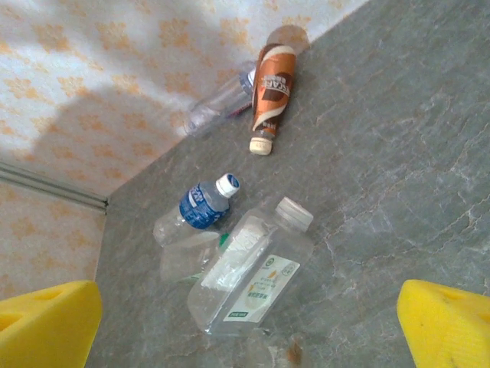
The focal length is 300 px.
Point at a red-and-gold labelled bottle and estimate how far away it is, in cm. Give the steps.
Location: (274, 72)
Edges: (262, 154), (279, 44)
Size in the image = √((279 − 262)² + (154 − 44)²) = 111 px
Real size ≈ 16.5 cm
Depth = focal length × real size ÷ size in the image = 300 × 16.5 ÷ 111 = 44.6 cm
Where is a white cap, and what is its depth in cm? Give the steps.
Location: (227, 184)
Edges: (219, 192), (236, 178)
Size in the image = √((236 − 219)² + (192 − 178)²) = 22 px
Real size ≈ 3.1 cm
Depth = focal length × real size ÷ size in the image = 300 × 3.1 ÷ 22 = 42.3 cm
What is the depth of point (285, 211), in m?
0.317
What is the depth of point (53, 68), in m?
0.507
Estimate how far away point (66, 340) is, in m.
0.078
